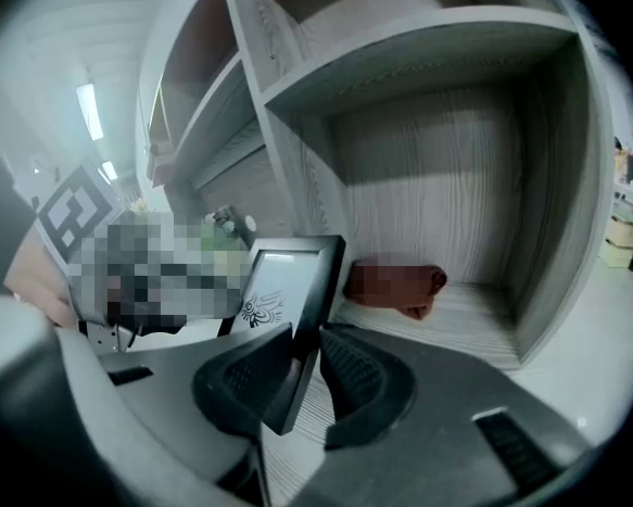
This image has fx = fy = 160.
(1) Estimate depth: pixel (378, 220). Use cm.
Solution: 24.8 cm
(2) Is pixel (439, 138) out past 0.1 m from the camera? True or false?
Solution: true
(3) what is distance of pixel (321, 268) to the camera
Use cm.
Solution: 13.1 cm
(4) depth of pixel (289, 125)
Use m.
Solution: 0.135 m
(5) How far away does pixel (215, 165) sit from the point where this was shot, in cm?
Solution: 38.1 cm
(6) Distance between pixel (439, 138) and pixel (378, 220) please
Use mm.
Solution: 143 mm
